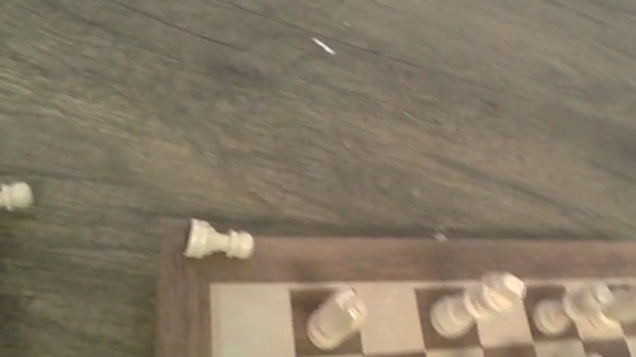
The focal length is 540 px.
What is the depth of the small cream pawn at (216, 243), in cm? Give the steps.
True size ≈ 2.8 cm
Opposite edges: (188, 237), (252, 252)
Size in the image = √((252 − 188)² + (252 − 237)²) = 66 px
Depth = focal length × true size ÷ size in the image = 540 × 2.8 ÷ 66 = 22.9 cm
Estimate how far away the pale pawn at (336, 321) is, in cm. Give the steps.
True size ≈ 1.7 cm
Opposite edges: (323, 303), (348, 337)
Size in the image = √((348 − 323)² + (337 − 303)²) = 42 px
Depth = focal length × true size ÷ size in the image = 540 × 1.7 ÷ 42 = 21.9 cm
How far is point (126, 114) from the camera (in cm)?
27.1
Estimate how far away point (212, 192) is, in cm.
26.9
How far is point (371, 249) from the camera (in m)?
0.257
